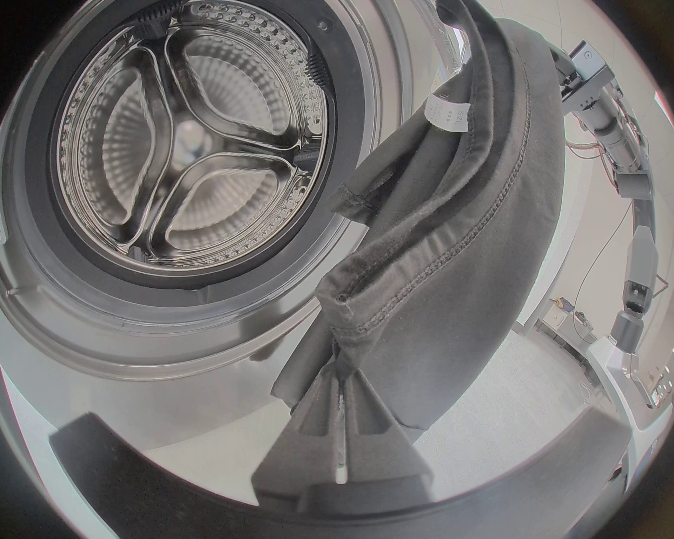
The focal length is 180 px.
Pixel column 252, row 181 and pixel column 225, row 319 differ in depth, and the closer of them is pixel column 225, row 319.
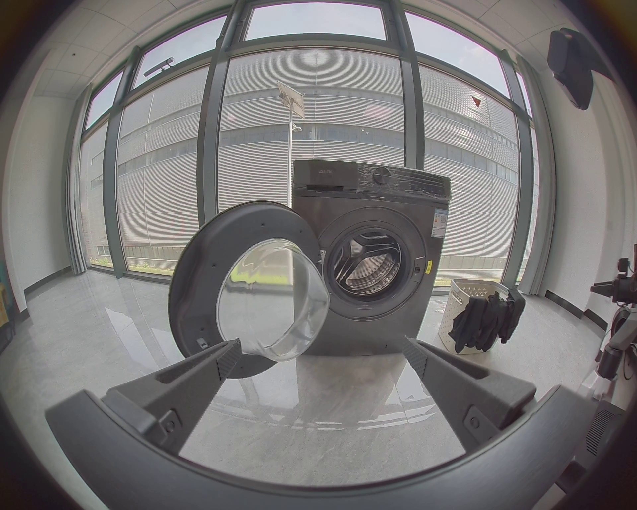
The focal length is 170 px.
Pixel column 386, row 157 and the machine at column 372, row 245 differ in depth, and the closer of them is the machine at column 372, row 245.
